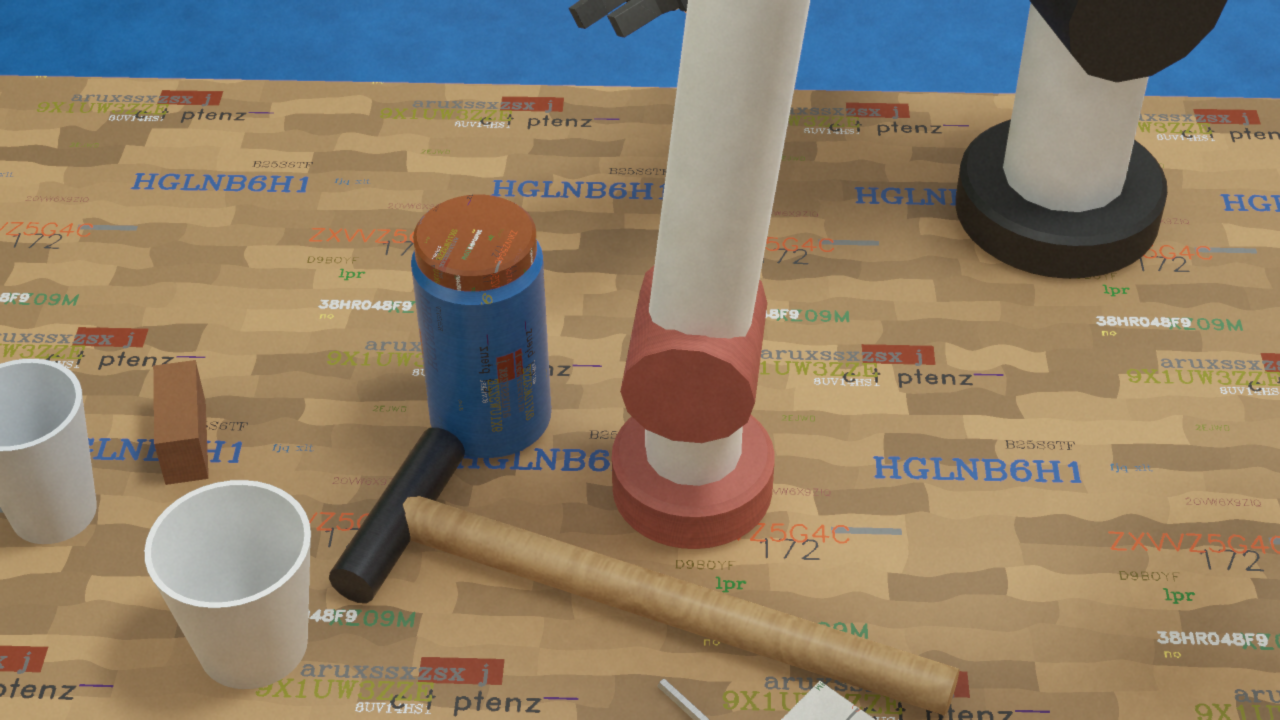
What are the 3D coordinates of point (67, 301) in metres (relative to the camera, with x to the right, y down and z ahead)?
(-0.357, -0.037, 1.186)

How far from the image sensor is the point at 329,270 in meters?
1.21

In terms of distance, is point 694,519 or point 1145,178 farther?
point 1145,178

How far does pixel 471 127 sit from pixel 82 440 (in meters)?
0.40

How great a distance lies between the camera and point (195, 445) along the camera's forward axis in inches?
41.74

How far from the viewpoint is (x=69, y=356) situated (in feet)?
3.78

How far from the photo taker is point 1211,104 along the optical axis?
4.335 feet

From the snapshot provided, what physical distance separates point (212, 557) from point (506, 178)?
1.258 feet

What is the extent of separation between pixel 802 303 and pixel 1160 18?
0.27m

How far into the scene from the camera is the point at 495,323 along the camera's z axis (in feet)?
3.31

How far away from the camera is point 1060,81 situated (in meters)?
1.13

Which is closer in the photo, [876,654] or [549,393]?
[876,654]

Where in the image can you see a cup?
(231,564)

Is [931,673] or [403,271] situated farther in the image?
[403,271]

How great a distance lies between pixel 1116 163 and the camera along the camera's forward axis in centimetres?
117.0

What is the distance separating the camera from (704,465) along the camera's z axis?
3.342 ft

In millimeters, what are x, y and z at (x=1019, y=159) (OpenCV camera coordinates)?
(237, -125, 1186)

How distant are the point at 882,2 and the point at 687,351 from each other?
2.03 m

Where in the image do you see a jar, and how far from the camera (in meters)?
[483, 323], 1.008 meters
